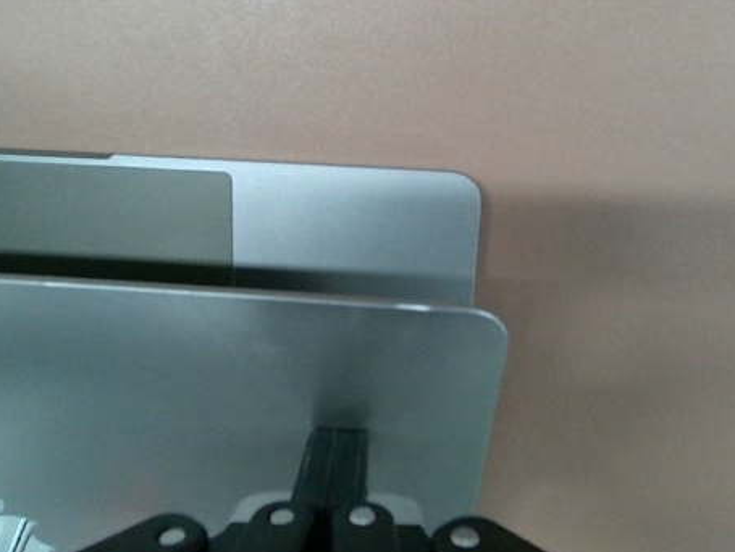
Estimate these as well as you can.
From the camera, how far is the spot at pixel (436, 393)?
A. 4.5cm
B. 16.8cm
C. 8.7cm
D. 32.5cm
-> B
What's the camera depth reading for the spot at pixel (441, 218)?
A. 21.0cm
B. 38.0cm
-> A
Please report the distance between the lens and the spot at pixel (457, 362).
A. 16.4cm
B. 30.4cm
-> A
Give me the depth of the spot at pixel (73, 509).
A. 35.8cm
B. 19.5cm
-> B
Where along the depth axis is the spot at pixel (727, 296), counting from the camera?
A. 22.0cm
B. 15.0cm
C. 10.2cm
-> A
Distance of the spot at pixel (629, 2) from camera < 46cm?
A. Yes
B. No
-> A
